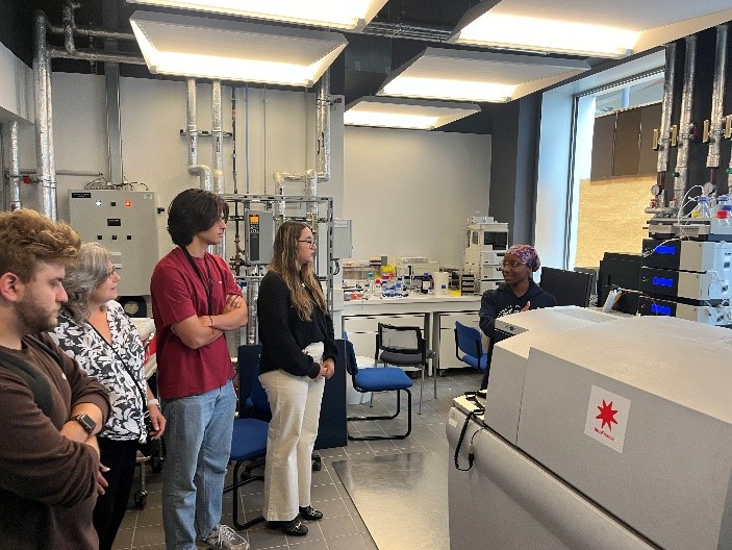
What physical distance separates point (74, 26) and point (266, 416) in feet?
10.5

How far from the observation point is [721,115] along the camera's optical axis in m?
3.40

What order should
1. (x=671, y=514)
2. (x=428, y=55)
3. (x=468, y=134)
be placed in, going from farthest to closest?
(x=468, y=134) → (x=428, y=55) → (x=671, y=514)

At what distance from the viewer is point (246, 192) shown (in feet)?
15.1

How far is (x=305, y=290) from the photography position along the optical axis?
96.2 inches

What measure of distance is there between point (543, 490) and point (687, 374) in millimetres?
451

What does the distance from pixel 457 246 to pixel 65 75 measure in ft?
14.1

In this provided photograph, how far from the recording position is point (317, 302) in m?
2.48

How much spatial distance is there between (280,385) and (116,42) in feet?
11.4

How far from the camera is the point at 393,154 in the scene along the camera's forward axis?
19.3 ft

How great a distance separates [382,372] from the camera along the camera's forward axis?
3812mm

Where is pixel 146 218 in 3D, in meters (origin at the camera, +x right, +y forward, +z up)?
(-1.75, 4.08, 0.45)

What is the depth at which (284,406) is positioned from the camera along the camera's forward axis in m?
2.37

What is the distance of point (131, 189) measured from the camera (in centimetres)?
434

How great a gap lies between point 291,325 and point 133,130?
2.92m

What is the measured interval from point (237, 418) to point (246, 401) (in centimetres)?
18

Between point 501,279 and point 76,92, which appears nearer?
point 76,92

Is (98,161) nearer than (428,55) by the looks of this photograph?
No

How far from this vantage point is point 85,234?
400cm

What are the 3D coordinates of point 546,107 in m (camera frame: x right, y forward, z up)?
(1.89, 5.36, 1.75)

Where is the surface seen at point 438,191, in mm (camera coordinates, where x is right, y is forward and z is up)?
(861, 6047, 990)

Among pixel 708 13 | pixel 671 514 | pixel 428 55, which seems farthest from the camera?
pixel 428 55

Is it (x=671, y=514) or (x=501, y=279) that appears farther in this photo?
(x=501, y=279)
